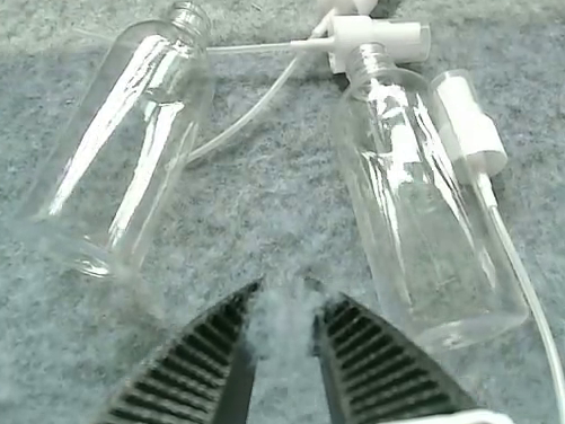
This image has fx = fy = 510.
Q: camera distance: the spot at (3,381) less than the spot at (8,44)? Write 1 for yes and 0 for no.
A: 1
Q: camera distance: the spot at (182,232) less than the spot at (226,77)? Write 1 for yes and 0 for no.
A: 1
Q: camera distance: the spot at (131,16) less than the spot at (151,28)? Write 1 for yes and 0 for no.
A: 0
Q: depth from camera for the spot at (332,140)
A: 210 mm.
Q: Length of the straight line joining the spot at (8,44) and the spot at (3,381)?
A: 155 mm.
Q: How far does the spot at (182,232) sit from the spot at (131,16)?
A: 120 mm.
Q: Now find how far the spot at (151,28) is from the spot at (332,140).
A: 81 mm.
